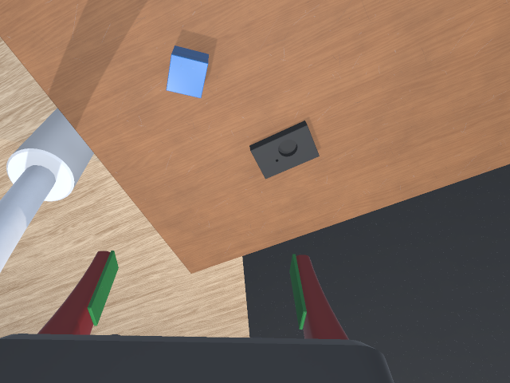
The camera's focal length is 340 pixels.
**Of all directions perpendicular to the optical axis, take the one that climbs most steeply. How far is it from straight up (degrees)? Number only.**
53

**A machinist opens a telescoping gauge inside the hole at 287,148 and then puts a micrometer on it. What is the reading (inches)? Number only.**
1.1

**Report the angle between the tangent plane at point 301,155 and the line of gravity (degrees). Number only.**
90

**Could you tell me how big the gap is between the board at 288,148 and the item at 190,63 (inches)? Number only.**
4.2

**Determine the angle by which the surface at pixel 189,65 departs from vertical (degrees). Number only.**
90

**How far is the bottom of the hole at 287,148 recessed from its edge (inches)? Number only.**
0.3

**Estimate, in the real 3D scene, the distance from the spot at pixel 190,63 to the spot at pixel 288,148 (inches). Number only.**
7.3

